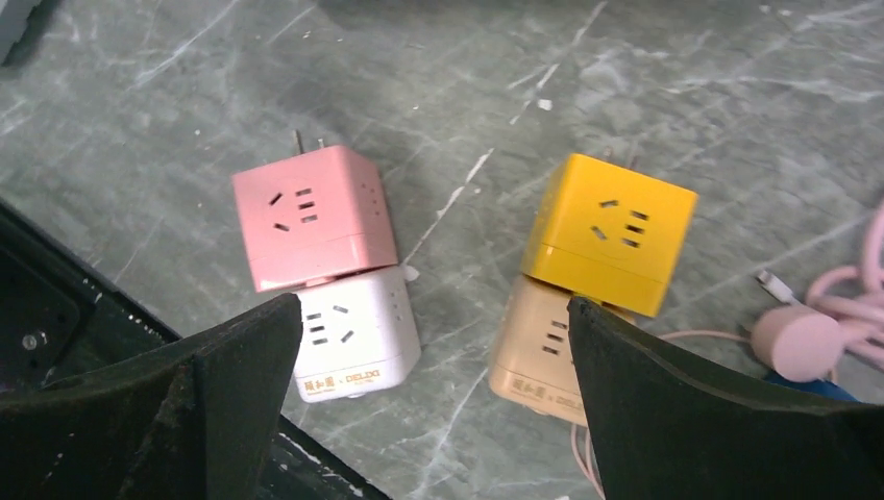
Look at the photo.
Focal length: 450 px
From the camera's viewpoint, would 'go left of the yellow cube-shaped plug at (612, 221)' be a good hint for finding the pink cube-shaped plug at (314, 218)?
yes

If the yellow cube-shaped plug at (612, 221) were pushed a little toward the right edge of the frame, would it get farther from the centre?
yes

